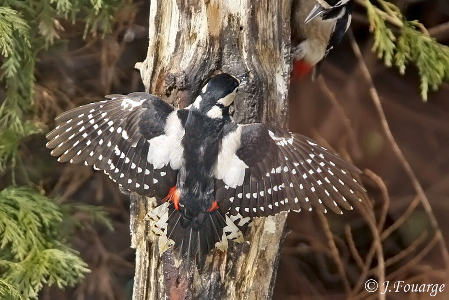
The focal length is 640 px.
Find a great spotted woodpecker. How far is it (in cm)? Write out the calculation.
Position in the image: (204, 165)
Opposite edges: (51, 131), (358, 199)
Apparent size = sqrt((358 - 51)^2 + (199 - 131)^2) = 314 px
Real size ≈ 36.0 cm
Depth = focal length * real size / apparent size = 640 * 36.0 / 314 = 73.4 cm
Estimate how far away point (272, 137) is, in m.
0.722
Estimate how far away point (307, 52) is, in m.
0.864
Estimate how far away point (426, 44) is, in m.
0.916
